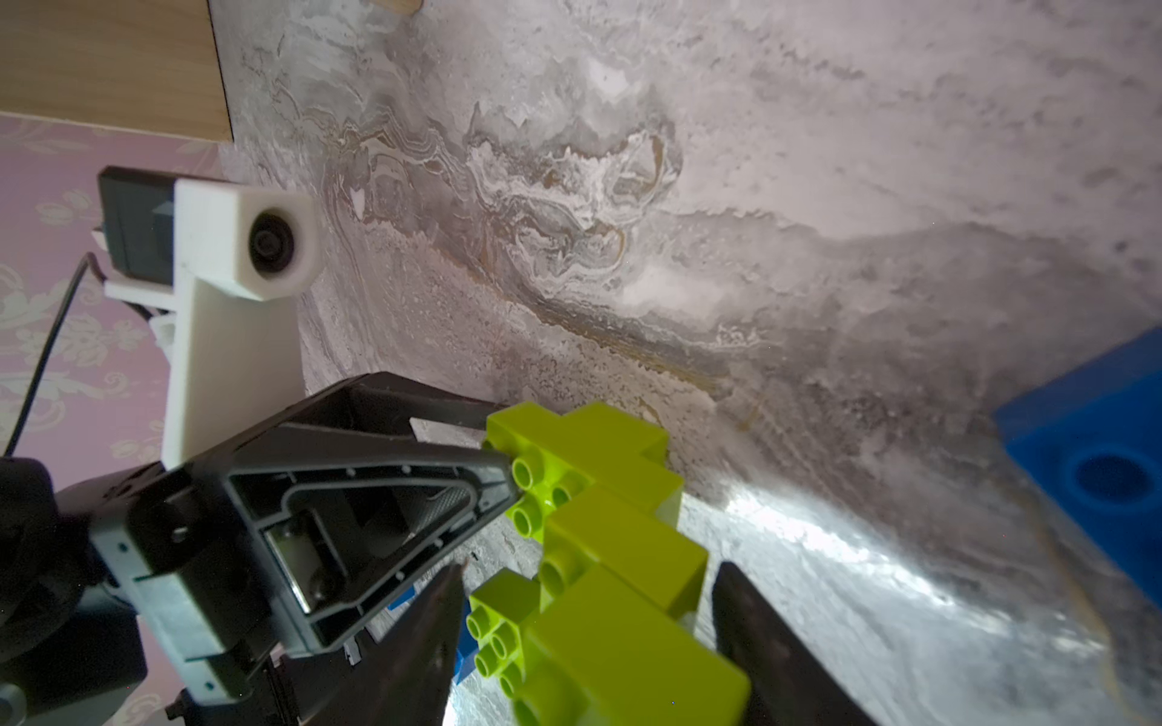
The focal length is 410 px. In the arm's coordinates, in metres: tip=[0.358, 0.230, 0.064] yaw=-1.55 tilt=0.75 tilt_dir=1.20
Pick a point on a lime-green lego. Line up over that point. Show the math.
Lime-green lego: at (595, 533)
Spot straight below the gripper: (584, 587)
Offset right in the picture ≈ 0.002 m
Offset up in the picture ≈ 0.015 m
Picture right, in the arm's axes = (cos(yaw), sin(yaw)) = (cos(-1.55), sin(-1.55)) = (0.021, -1.000)
Picture up, in the arm's axes = (-sin(yaw), cos(yaw)) = (1.000, 0.021)
Move = offset right × picture right + offset up × picture up = 0.002 × (0.021, -1.000) + 0.015 × (1.000, 0.021) = (0.015, -0.002) m
New position = tip + move = (0.358, 0.230) + (0.015, -0.002) = (0.373, 0.228) m
Distance to move = √(0.015² + (-0.002)²) = 0.015 m
Lined up before the move (within 0.02 m)? 0.015 < 0.02, so yes
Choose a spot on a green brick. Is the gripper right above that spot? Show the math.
Green brick: at (578, 449)
Spot straight below the gripper: (584, 587)
Offset right in the picture ≈ -0.021 m
Offset up in the picture ≈ 0.019 m
Picture right, in the arm's axes = (cos(yaw), sin(yaw)) = (cos(-1.55), sin(-1.55)) = (0.021, -1.000)
Picture up, in the arm's axes = (-sin(yaw), cos(yaw)) = (1.000, 0.021)
Move = offset right × picture right + offset up × picture up = -0.021 × (0.021, -1.000) + 0.019 × (1.000, 0.021) = (0.019, 0.021) m
New position = tip + move = (0.358, 0.230) + (0.019, 0.021) = (0.377, 0.251) m
Distance to move = √(0.019² + 0.021²) = 0.028 m
Lined up (within 0.02 m)? 0.028 ≥ 0.02, so no
